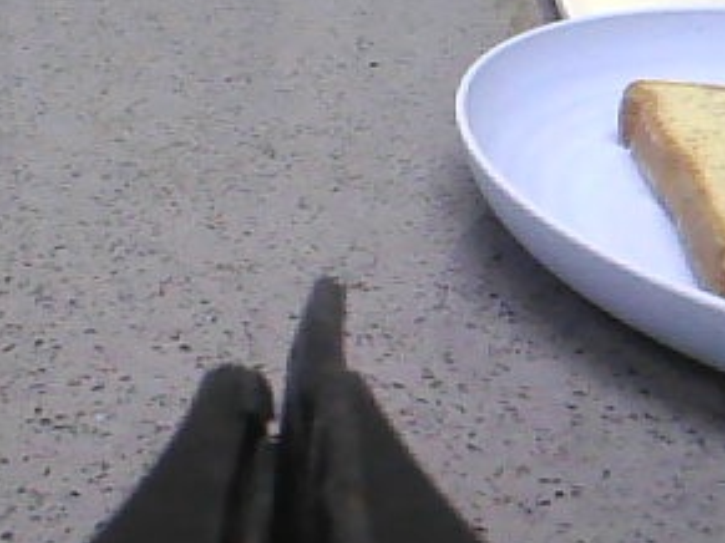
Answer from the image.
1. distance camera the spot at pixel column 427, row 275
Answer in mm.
310 mm.
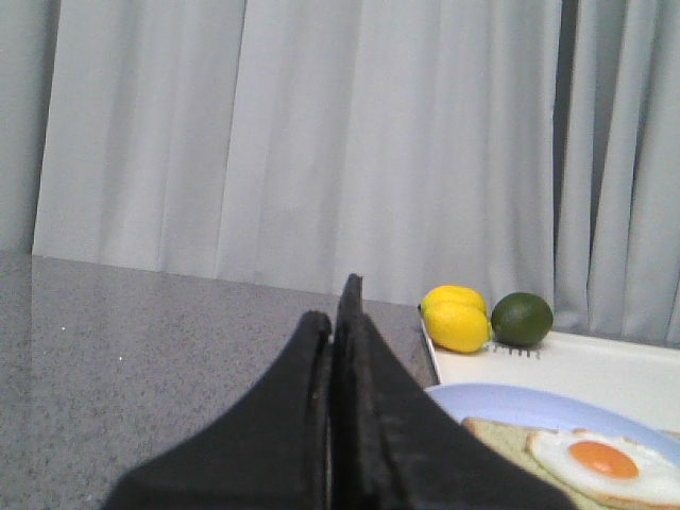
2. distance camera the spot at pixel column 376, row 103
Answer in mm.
771 mm.
